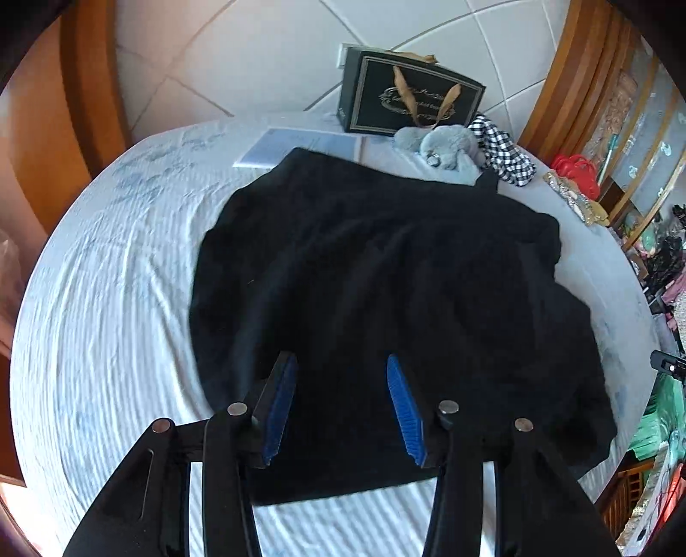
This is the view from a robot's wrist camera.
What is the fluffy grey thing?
A plush toy.
Which of point (463, 240) and the grey plush toy near (437, 148) is the camera farther from?
The grey plush toy near (437, 148) is further away.
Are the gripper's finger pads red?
No, they're blue.
How far does the black garment near (386, 274) lie from the point of view of this shot? Roughly is fine.
Roughly 11 in from the viewpoint.
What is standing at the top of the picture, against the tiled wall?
It is a dark gift bag with ribbon handles.
Tell me which of point (395, 495) and point (457, 419) is more distant from the lens.
Point (395, 495) lies farther out.
For the log: distance between the black garment near (386, 274) and the dark gift bag near (407, 99)? Roughly is fine.
~14 in
